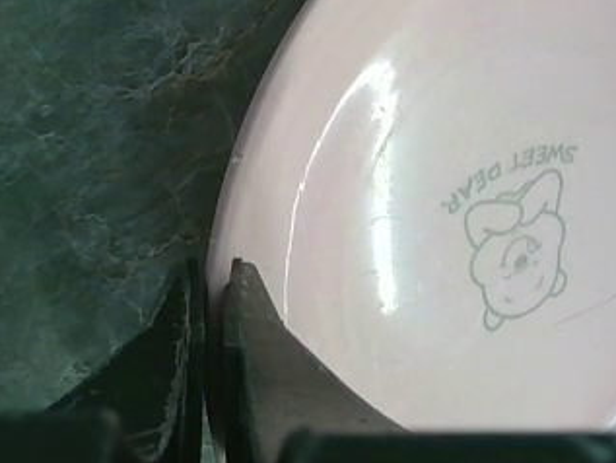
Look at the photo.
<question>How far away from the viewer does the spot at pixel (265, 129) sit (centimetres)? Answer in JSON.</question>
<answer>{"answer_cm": 13.7}</answer>
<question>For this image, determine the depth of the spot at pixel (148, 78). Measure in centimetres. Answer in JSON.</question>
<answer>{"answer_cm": 16.9}</answer>
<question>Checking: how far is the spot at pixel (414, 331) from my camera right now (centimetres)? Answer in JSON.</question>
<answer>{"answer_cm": 18.9}</answer>
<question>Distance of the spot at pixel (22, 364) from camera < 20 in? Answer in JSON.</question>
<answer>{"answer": true}</answer>
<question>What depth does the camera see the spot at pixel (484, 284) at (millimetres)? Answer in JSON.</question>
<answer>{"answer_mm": 197}</answer>
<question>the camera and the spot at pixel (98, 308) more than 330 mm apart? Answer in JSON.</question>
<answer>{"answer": false}</answer>
